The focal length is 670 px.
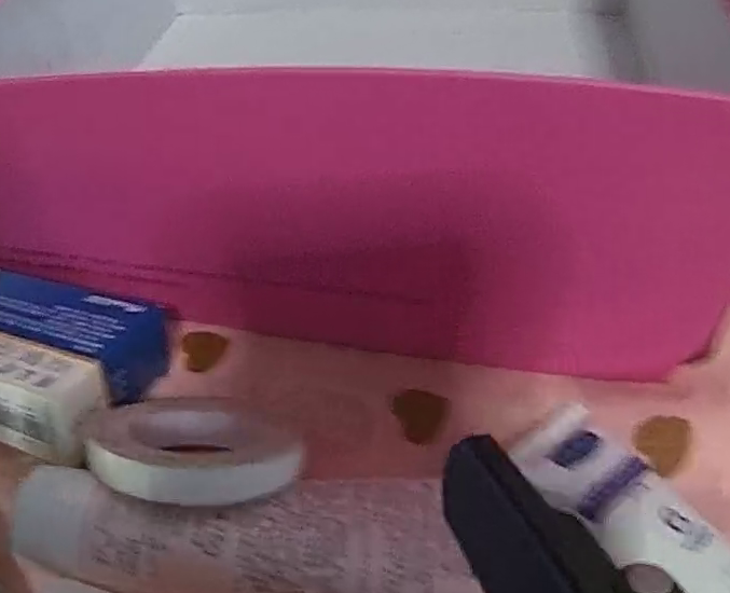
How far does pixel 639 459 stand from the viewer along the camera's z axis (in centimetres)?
17.3

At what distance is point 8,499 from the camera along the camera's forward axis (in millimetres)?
186

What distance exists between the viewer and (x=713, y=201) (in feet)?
0.468

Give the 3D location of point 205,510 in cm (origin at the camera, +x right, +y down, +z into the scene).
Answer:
(-3.7, 5.3, 15.5)

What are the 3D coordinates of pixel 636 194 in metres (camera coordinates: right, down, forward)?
(0.066, -0.022, 0.148)

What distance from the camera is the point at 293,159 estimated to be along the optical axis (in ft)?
0.533

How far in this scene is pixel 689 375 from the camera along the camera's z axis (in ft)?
0.650

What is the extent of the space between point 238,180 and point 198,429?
0.073 m

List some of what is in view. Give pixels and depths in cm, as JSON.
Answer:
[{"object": "lotion bottle", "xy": [285, 542], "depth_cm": 15.2}]

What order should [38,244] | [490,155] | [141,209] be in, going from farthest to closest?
1. [38,244]
2. [141,209]
3. [490,155]

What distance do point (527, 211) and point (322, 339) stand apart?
0.089m

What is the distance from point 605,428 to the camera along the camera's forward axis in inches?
7.45

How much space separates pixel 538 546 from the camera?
8.8 cm

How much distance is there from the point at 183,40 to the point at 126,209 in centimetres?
22.9

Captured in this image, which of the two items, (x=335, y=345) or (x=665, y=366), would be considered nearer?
(x=665, y=366)

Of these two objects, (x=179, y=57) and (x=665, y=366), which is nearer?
(x=665, y=366)

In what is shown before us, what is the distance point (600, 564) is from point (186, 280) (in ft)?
0.549

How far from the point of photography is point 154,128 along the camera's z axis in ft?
0.538
